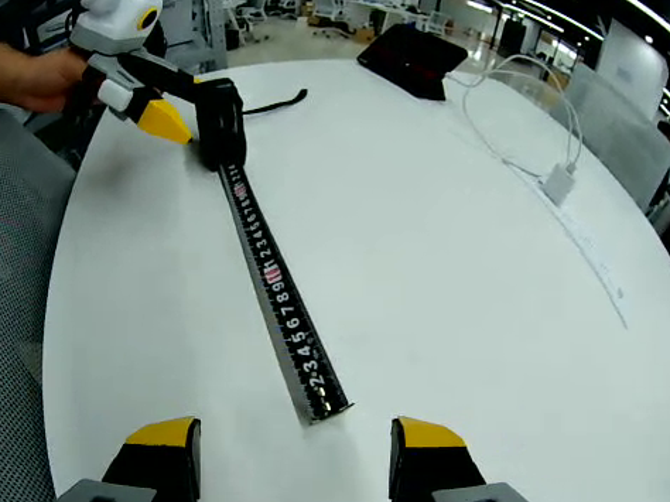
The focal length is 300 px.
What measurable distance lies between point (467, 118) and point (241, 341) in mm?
509

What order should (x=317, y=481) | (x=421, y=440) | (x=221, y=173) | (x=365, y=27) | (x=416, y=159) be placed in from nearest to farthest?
(x=421, y=440)
(x=317, y=481)
(x=221, y=173)
(x=416, y=159)
(x=365, y=27)

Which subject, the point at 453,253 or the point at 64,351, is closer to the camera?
the point at 64,351

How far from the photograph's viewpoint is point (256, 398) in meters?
0.156

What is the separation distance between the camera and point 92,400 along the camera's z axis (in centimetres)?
12.9

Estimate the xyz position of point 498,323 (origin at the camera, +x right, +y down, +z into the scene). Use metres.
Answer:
(0.134, 0.055, 0.211)

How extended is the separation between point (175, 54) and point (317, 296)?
1147mm

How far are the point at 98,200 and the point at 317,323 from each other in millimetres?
266

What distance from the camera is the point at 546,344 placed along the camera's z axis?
20.4cm

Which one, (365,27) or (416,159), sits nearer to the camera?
(416,159)

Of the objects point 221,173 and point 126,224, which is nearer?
point 126,224

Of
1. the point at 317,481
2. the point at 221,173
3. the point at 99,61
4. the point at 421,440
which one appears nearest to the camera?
the point at 421,440

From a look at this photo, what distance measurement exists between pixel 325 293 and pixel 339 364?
0.052 meters

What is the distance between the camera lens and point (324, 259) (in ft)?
0.743

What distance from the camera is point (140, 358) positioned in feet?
0.513

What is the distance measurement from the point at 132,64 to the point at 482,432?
436 mm

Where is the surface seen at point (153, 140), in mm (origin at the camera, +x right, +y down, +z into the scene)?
(-230, -150, 319)

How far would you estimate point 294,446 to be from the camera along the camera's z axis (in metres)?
0.142

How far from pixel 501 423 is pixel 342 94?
0.477 meters

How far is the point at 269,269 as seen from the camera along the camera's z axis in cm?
20.5

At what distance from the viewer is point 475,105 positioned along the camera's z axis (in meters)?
0.523

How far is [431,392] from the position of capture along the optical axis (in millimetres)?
172

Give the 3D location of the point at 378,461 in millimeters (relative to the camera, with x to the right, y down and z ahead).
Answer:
(29, 121, 142)
